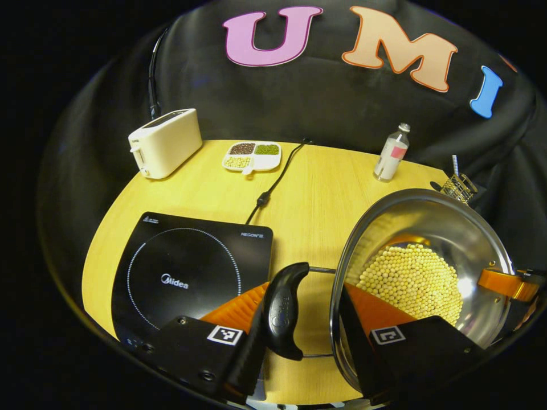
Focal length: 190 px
Of the cooktop at pixel (x=187, y=274) and pixel (x=286, y=254), the shallower in depth is the cooktop at pixel (x=187, y=274).
Of pixel (x=395, y=87) and pixel (x=188, y=290), the shallower in depth is pixel (x=188, y=290).
Of pixel (x=190, y=184) and pixel (x=429, y=249), the shallower in depth is pixel (x=429, y=249).
Of pixel (x=420, y=195) and pixel (x=438, y=120), the shallower in depth is pixel (x=420, y=195).
Going straight from pixel (x=286, y=254) to the cooktop at pixel (x=187, y=274) covers 16.1 centimeters.
The distance from pixel (x=395, y=87) to pixel (x=429, y=249) is 49.5 centimeters.
